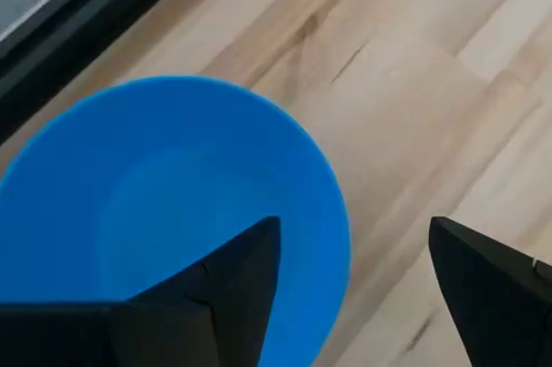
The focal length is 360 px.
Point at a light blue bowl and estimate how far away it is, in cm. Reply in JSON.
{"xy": [174, 158], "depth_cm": 16.8}
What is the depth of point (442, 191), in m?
0.174
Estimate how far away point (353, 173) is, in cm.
17.3
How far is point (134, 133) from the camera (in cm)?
15.1
